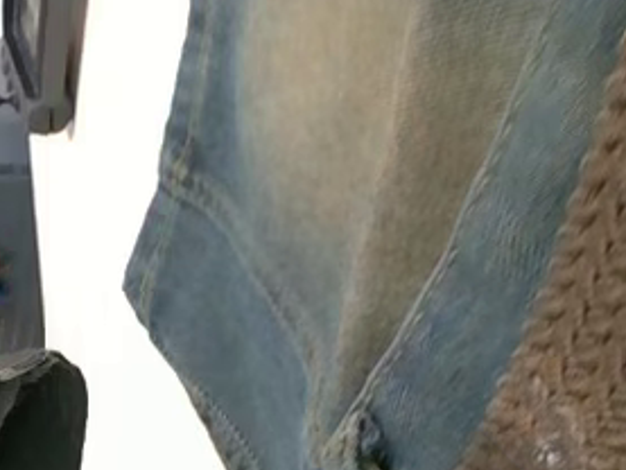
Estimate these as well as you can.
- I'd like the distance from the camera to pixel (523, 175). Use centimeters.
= 11.9
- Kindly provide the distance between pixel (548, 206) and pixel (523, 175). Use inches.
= 0.3
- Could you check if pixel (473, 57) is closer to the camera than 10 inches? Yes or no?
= yes
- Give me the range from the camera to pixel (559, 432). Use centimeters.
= 9.9
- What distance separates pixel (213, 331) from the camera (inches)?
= 11.4
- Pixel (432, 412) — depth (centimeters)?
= 14.0
